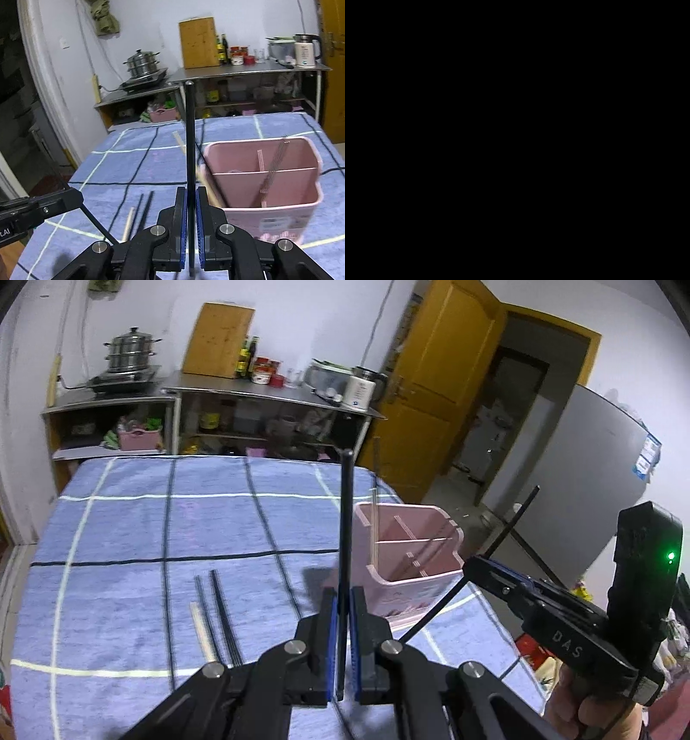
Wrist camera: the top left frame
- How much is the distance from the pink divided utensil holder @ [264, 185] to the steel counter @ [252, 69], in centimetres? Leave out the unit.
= 115
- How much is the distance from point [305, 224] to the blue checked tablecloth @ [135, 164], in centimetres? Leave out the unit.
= 44
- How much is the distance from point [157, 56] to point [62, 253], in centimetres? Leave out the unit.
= 166
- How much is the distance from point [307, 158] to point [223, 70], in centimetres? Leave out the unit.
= 119
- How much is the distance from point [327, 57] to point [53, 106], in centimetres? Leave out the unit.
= 201
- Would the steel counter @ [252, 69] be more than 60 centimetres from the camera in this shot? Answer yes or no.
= yes
